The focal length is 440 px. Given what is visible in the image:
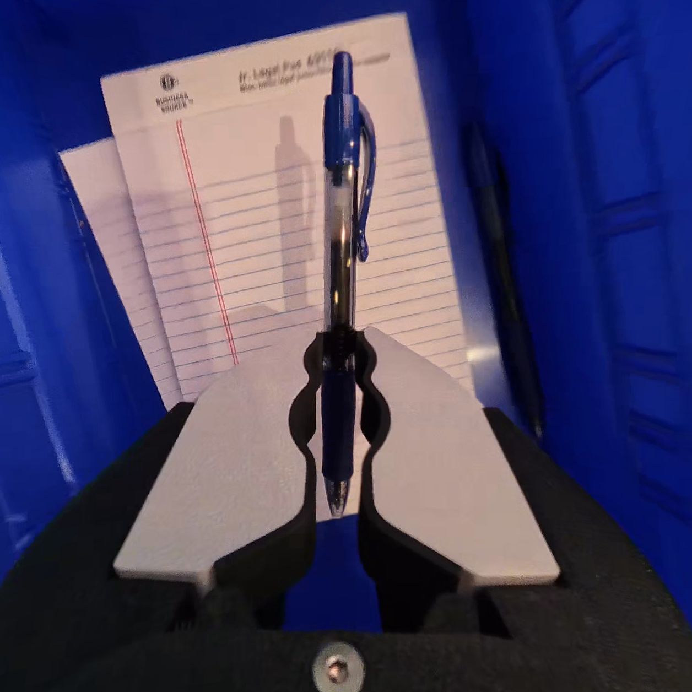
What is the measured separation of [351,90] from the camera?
5.16 inches

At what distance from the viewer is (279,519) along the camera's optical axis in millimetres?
69

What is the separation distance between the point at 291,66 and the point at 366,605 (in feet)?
0.79

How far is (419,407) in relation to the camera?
0.10m

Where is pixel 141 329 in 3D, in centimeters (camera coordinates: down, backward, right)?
(-0.7, -19.7, -9.1)

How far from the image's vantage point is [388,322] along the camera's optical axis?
0.20 meters

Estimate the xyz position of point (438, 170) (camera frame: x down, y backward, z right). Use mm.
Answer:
(-76, -197, 40)

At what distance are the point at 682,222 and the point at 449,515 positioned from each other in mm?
107

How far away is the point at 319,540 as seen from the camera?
0.677 ft

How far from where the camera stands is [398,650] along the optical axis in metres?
0.05

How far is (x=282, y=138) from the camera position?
0.19 m

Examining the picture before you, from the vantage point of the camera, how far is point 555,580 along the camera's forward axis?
6.2 cm

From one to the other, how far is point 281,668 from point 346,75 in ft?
0.46

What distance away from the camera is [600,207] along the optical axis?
147 mm

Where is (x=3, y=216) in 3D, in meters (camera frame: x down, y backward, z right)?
(-0.043, -0.150, -0.115)
